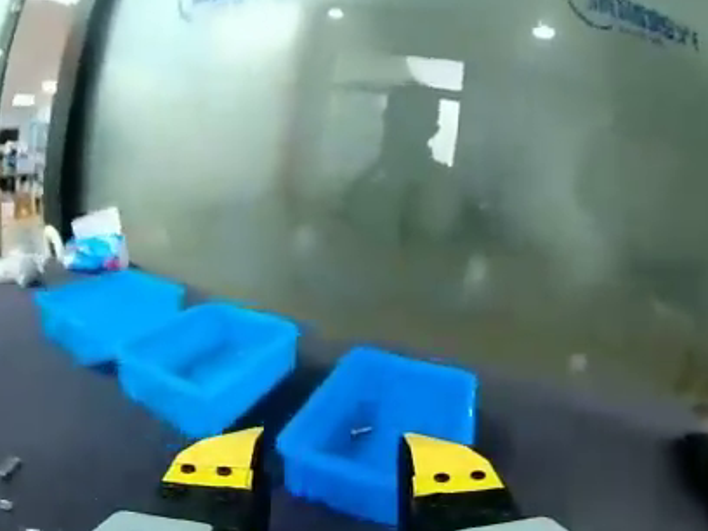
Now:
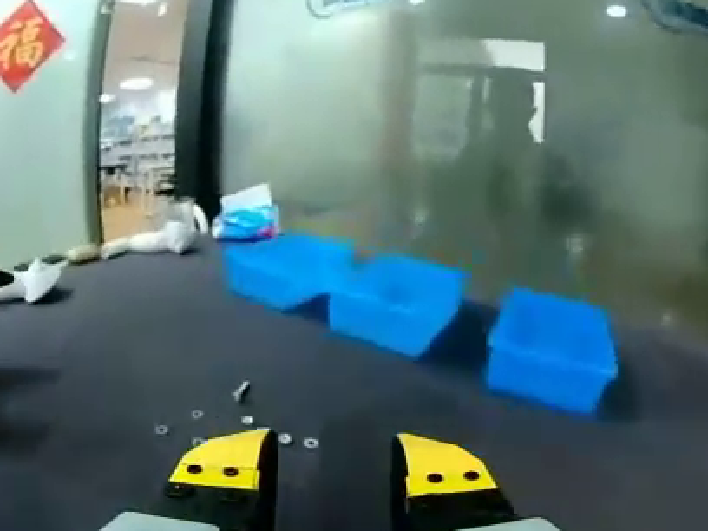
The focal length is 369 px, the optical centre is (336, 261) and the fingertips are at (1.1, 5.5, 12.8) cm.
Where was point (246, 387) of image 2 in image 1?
[16, 465]
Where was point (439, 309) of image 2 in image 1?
[263, 372]
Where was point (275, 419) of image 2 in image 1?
[35, 506]
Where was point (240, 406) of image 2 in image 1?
[4, 486]
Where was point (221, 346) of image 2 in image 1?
[11, 409]
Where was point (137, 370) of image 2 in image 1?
out of view
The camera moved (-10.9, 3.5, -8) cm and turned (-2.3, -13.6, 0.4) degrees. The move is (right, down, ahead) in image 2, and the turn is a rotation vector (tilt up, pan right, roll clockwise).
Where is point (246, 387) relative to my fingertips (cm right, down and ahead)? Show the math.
Same point in image 1: (16, 465)
Lens distortion: too large to triangulate
Estimated depth ≈ 28.7 cm
Right of the camera ≈ -7.5 cm
Down from the camera ≈ 10.5 cm
From the fingertips = (right, down, depth) - fingertips = (-7.5, 10.5, 28.7) - (1.1, 5.5, 12.8) = (-8.6, 5.0, 15.9) cm
Would the fingertips close on that exact spot? no
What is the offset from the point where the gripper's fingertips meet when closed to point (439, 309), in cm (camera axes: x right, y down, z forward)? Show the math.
Same point in image 1: (263, 372)
Lens distortion: too large to triangulate
Estimated depth ≈ 36.9 cm
Right of the camera ≈ 10.7 cm
Down from the camera ≈ 5.0 cm
From the fingertips = (right, down, depth) - fingertips = (10.7, 5.0, 36.9) - (1.1, 5.5, 12.8) = (9.6, -0.5, 24.1) cm
Would the fingertips close on that exact spot? no
